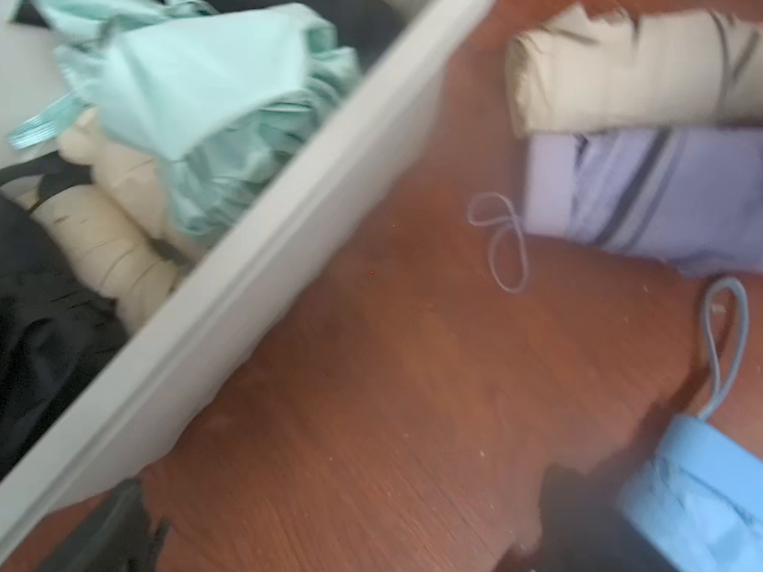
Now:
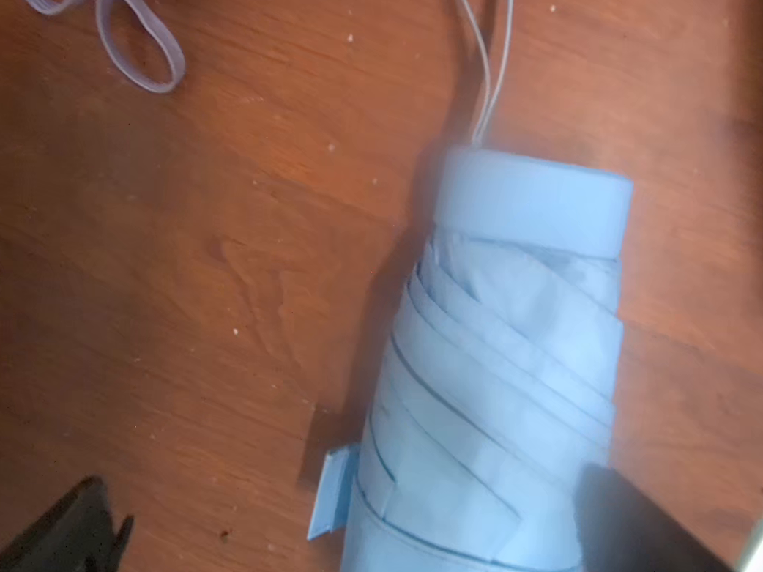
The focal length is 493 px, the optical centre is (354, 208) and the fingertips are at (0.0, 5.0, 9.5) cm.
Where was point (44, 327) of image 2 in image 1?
[355, 380]
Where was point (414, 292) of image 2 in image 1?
[637, 488]
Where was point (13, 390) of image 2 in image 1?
[311, 407]
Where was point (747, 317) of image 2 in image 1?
out of view
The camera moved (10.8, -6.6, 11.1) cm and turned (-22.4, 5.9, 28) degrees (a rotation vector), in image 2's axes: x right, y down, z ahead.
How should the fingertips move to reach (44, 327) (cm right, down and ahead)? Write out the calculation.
In image 1: (355, 380)
Lens distortion: small
Corrected for the turn = (355, 380) rotated by (22.4, -5.9, -28) degrees = (338, 180)
Shift in x = 338 - 44 = 294 px
Pixels from centre = 338 - 354 = -16 px
Depth = (focal length * move right - pixels from centre * move ahead) / shift = (493 * 10.8 - (-16) * 11.1) / 294 = (5324.4 - (-177.6)) / 294 = 5502 / 294 = 18.7 cm
Right of the camera ~ -11.8 cm
Down from the camera ~ 4.2 cm
From the fingertips = (right, down, depth) - fingertips = (-11.8, 4.2, 18.7) - (0.0, 5.0, 9.5) = (-11.8, -0.8, 9.2) cm
Would the fingertips close on that exact spot? no
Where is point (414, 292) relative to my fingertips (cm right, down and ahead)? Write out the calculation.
In image 1: (637, 488)
Lens distortion: small
Corrected for the turn = (637, 488) rotated by (22.4, -5.9, -28) degrees = (597, 142)
Shift in x = 597 - 414 = 183 px
Pixels from centre = 597 - 354 = 243 px
Depth = (focal length * move right - pixels from centre * move ahead) / shift = (493 * 10.8 - 243 * 11.1) / 183 = (5324.4 - 2697.3) / 183 = 2627.1 / 183 = 14.4 cm
Right of the camera = (x - centre x) * depth / focal length = (414 - 354) * 14.4 / 493 = 1.8 cm
Down from the camera = (y - centre y) * depth / focal length = (292 - 208) * 14.4 / 493 = 2.5 cm
From the fingertips = (right, down, depth) - fingertips = (1.8, 2.5, 14.4) - (0.0, 5.0, 9.5) = (1.8, -2.5, 4.9) cm
Would the fingertips close on that exact spot? no
